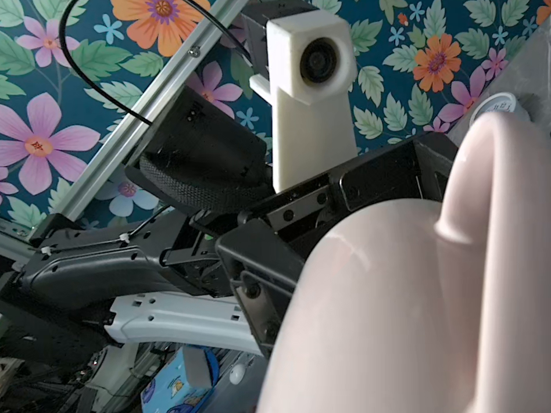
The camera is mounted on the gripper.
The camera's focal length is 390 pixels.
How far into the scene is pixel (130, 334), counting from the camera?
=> 491 millimeters
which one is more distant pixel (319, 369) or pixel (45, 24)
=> Pixel (45, 24)
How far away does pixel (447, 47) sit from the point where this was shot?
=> 677 millimeters
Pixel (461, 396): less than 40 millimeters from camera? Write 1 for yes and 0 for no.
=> 0
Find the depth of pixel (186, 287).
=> 362 millimeters
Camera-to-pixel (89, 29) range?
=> 653 millimeters
